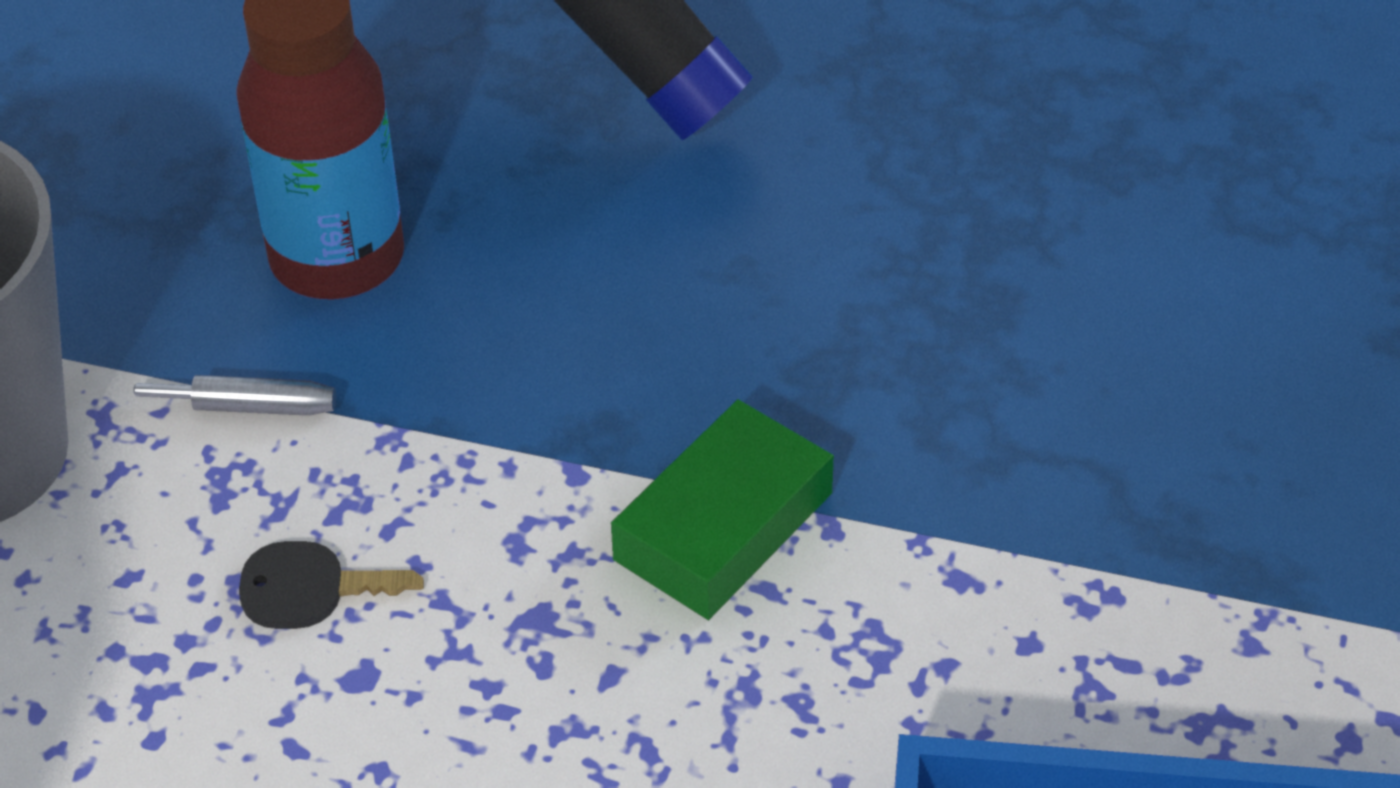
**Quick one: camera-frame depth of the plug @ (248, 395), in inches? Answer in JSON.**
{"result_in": 30.3}

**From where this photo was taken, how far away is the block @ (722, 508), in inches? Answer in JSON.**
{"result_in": 28.7}

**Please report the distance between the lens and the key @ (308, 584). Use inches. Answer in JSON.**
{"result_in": 28.8}

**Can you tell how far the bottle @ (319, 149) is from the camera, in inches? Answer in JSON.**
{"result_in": 30.0}

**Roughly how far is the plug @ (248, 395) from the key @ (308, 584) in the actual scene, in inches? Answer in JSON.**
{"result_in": 2.7}

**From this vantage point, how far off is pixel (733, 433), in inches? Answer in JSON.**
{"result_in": 29.4}

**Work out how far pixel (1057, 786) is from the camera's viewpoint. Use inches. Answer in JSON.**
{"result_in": 26.1}

